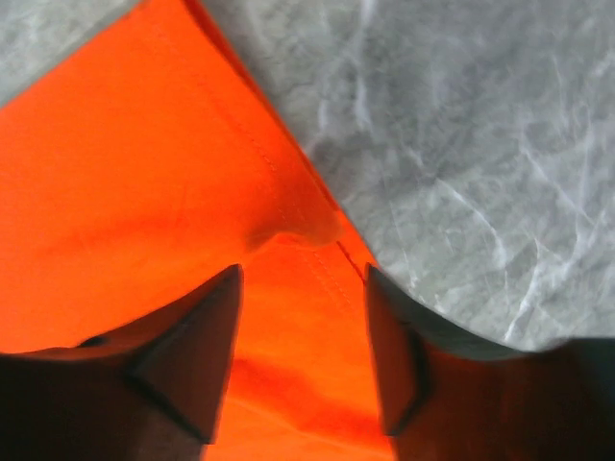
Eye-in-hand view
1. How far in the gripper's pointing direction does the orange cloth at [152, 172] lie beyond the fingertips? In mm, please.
38 millimetres.
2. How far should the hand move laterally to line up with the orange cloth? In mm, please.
64 millimetres to the left.
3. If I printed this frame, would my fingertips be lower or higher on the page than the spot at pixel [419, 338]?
Higher.
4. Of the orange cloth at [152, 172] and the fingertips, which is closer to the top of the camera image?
The orange cloth at [152, 172].
